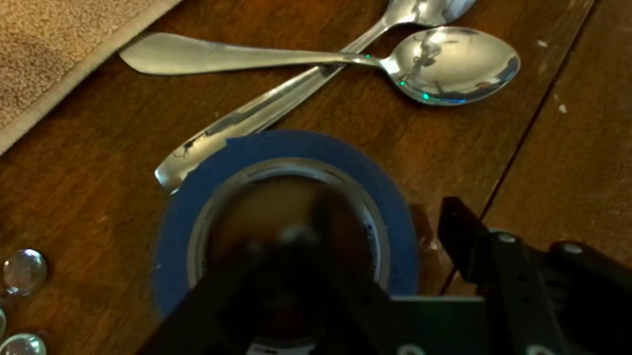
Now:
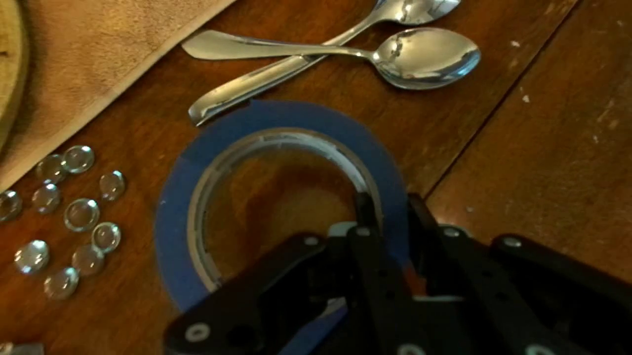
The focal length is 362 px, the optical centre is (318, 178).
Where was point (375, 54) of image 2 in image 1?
[391, 63]
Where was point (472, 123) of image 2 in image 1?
[509, 141]
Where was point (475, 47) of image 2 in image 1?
[513, 49]
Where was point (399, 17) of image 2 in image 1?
[413, 14]
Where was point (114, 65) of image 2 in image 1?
[15, 86]
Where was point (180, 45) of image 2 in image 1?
[119, 55]
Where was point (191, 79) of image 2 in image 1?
[138, 102]
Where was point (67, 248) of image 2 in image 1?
out of view
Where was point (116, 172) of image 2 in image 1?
[30, 251]
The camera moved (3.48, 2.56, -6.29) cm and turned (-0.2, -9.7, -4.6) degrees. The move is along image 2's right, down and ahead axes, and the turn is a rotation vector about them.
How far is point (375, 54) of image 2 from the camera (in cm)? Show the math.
Same point in image 1: (391, 63)
Lens distortion: small
Corrected for the turn = (391, 63) rotated by (0.2, 9.7, 4.6) degrees = (468, 65)
Disparity in x = 468 − 375 = 93 px
Pixels from centre = 468 − 318 = 150 px
Depth = (focal length × move right − pixels from centre × move ahead) ÷ disparity = (362 × 3.48 − 150 × (-6.29)) ÷ 93 = (1259.76 − (-943.5)) ÷ 93 = 2203.26 ÷ 93 = 23.7 cm
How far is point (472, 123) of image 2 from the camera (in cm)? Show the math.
Same point in image 1: (509, 141)
Lens distortion: small
Corrected for the turn = (509, 141) rotated by (0.2, 9.7, 4.6) degrees = (599, 155)
Disparity in x = 599 − 472 = 127 px
Pixels from centre = 599 − 318 = 281 px
Depth = (focal length × move right − pixels from centre × move ahead) ÷ disparity = (362 × 3.48 − 281 × (-6.29)) ÷ 127 = (1259.76 − (-1767.49)) ÷ 127 = 3027.25 ÷ 127 = 23.8 cm
